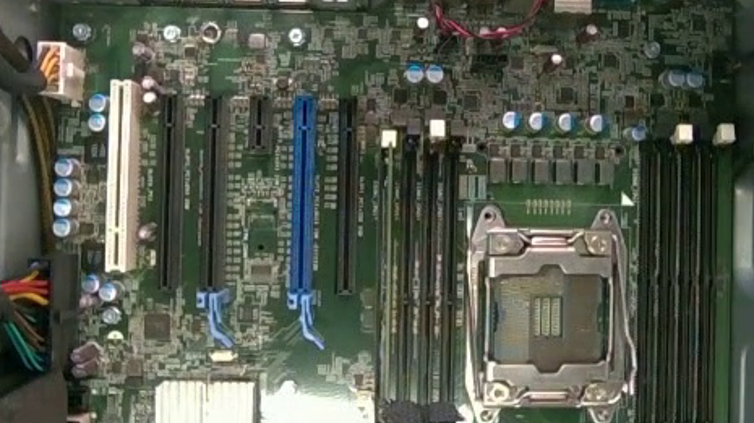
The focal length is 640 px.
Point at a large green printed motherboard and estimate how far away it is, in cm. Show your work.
Location: (425, 128)
Edges: (85, 269), (730, 258)
Size in the image = √((730 - 85)² + (269 - 258)²) = 645 px
Actual size ≈ 30.6 cm
Distance from the camera = focal length · actual size / size in the image = 640 · 30.6 / 645 = 30.4 cm
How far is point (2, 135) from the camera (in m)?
0.263
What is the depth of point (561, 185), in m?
0.305
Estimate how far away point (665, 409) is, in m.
0.302
